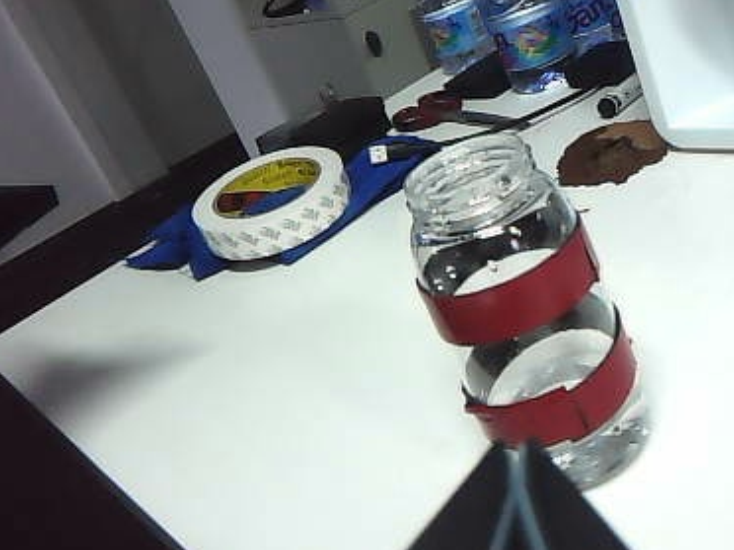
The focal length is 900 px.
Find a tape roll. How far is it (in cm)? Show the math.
Position in the image: (235, 235)
Edge pixels: (204, 238), (342, 169)
Size in the image = sqrt((342 - 204)^2 + (238 - 169)^2) = 154 px
Physical size: about 11.1 cm
Depth = focal length * physical size / size in the image = 900 * 11.1 / 154 = 64.9 cm
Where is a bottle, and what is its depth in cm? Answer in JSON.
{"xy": [523, 18], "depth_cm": 73.8}
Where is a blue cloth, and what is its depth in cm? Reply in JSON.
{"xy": [178, 245], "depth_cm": 74.7}
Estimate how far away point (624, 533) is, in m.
0.308
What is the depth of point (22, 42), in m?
3.829
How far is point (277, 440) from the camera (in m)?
0.447
